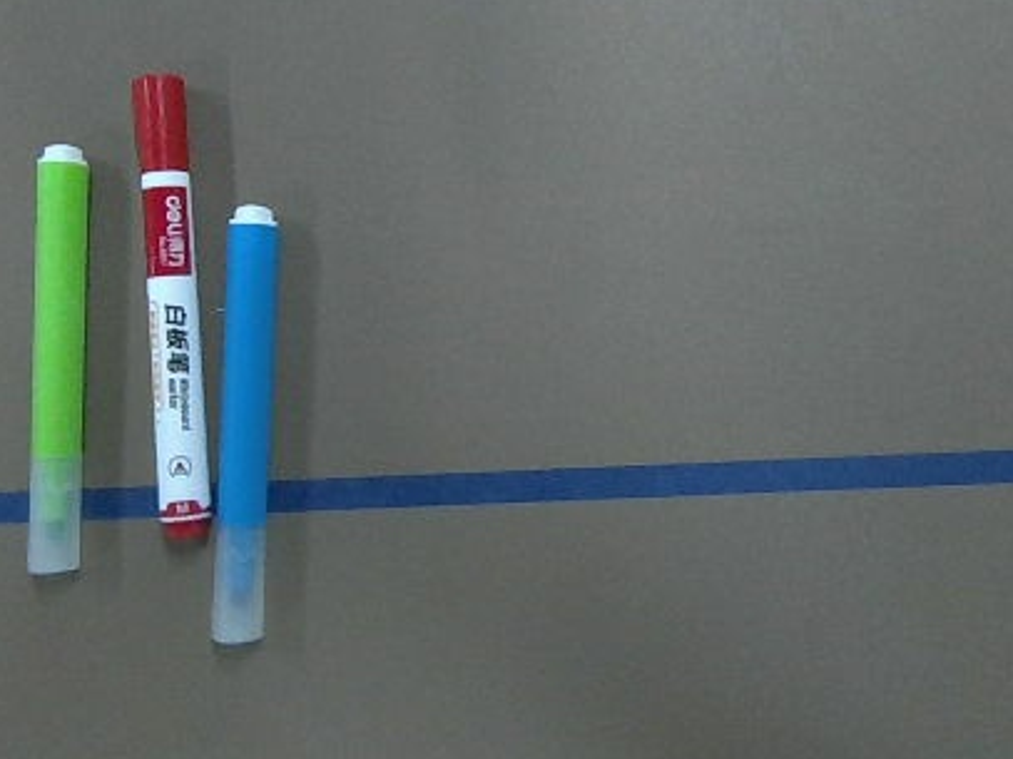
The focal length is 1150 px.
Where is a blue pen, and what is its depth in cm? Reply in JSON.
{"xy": [252, 232], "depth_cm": 35.5}
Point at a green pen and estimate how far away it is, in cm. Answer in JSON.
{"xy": [60, 170], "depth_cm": 36.2}
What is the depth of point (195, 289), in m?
0.36
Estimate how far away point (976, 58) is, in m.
0.36
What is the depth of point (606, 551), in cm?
35.5
